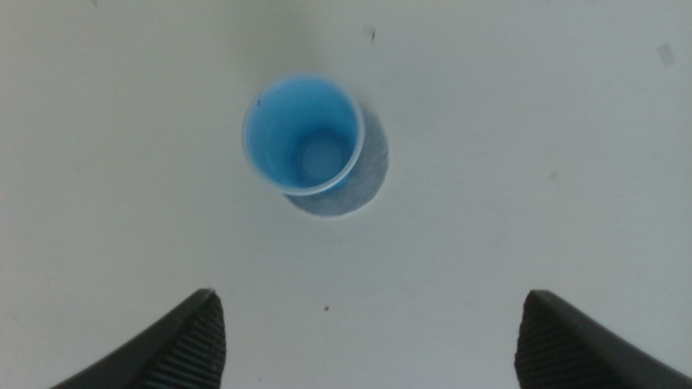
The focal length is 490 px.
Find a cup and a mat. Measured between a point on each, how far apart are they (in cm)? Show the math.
Cup: at (303, 132), depth ≈ 36.2 cm
Mat: at (366, 176), depth ≈ 36.1 cm
Offset in the image plane ≈ 5.7 cm
Depth offset = 36.2 − 36.1 = 0.1 cm
Distance = √(offset in the image plane² + depth offset²) = √(5.7² + 0.1²) = 5.7 cm
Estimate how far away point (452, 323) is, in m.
0.341
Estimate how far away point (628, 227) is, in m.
0.339
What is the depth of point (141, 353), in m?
0.085
